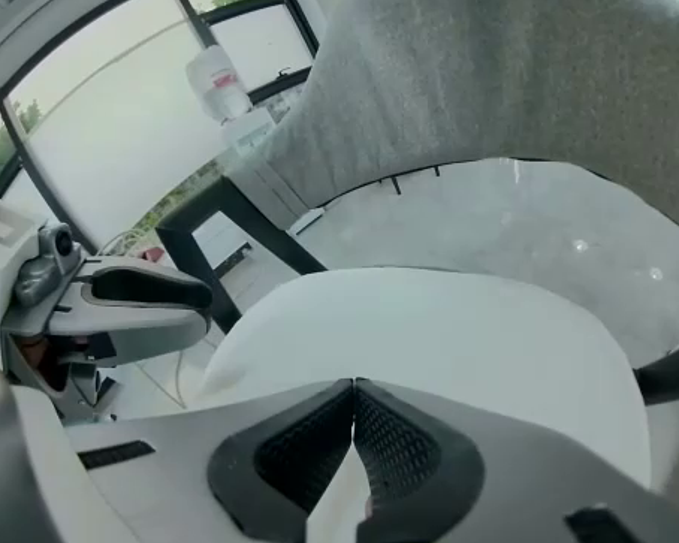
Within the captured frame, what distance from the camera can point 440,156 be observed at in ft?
0.768

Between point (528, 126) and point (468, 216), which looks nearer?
point (528, 126)

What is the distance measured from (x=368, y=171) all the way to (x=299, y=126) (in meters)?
0.108

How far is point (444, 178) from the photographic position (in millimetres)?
1282

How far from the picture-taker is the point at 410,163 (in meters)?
0.260

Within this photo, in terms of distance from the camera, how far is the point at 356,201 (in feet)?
5.182

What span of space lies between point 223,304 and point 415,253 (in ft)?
2.744

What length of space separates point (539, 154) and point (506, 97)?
61 millimetres

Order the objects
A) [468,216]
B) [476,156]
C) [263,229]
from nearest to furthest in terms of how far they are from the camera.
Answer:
[476,156]
[263,229]
[468,216]

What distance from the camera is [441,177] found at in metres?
1.311

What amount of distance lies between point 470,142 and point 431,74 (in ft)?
0.281

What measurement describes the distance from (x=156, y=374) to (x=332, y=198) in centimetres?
169.3

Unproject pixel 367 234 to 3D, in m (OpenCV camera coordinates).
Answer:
(0.152, -0.206, 1.236)

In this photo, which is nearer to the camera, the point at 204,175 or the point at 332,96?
the point at 332,96

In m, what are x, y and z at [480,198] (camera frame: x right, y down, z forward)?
(0.723, -0.378, 1.011)

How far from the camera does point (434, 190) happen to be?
1.238m

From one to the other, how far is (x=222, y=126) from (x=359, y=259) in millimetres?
1169

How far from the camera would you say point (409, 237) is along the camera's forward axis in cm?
105.9

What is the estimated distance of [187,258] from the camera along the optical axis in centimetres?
26.5

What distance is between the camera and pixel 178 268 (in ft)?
0.870

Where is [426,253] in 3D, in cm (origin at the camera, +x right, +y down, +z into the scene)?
(37.7, -7.7, 93.5)

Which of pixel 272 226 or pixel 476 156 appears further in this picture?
pixel 272 226

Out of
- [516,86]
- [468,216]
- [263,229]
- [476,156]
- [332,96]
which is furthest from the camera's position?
[468,216]
